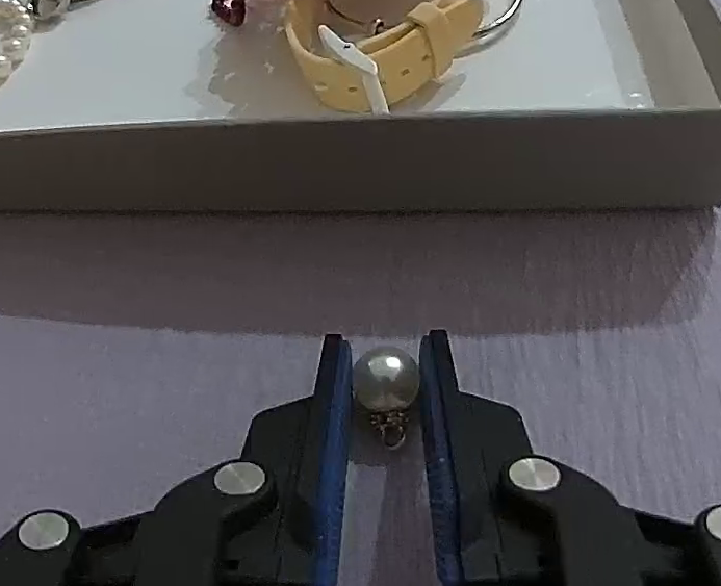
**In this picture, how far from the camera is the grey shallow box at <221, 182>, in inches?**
5.8in

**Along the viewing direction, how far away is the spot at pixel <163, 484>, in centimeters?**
12.7cm

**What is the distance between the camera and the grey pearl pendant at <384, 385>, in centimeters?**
12.3cm

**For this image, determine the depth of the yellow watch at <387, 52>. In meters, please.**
0.154m

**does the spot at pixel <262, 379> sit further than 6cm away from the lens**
yes

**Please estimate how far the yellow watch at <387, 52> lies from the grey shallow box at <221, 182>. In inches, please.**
2.1in

